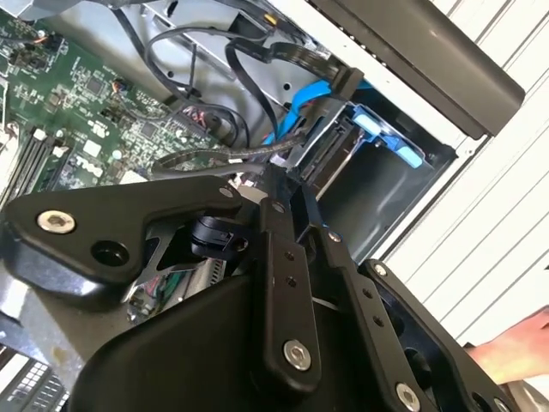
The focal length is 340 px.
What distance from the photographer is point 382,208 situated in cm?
23.3

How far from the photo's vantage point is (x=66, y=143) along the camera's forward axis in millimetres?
320

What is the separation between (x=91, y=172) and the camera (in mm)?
330

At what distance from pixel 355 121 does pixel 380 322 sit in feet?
0.418

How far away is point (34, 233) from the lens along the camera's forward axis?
64 millimetres

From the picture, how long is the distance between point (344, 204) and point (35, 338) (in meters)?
0.245

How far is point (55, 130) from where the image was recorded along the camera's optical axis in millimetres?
315

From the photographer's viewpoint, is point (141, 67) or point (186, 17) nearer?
point (186, 17)

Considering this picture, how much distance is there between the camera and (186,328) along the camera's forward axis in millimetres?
68

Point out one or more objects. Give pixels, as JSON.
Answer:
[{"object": "braided black disk wire", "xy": [225, 154]}, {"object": "blue wire", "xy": [298, 105]}]

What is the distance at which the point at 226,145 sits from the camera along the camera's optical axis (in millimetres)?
331

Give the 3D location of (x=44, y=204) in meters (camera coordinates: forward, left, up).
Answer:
(0.071, 0.049, 0.000)

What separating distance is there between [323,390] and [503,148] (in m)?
0.375

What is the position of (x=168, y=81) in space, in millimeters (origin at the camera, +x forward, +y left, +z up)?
(305, 94, 110)

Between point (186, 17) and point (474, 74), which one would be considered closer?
point (474, 74)

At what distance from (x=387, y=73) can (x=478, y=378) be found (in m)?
0.138

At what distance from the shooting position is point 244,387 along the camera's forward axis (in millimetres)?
63

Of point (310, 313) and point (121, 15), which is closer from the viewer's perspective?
point (310, 313)
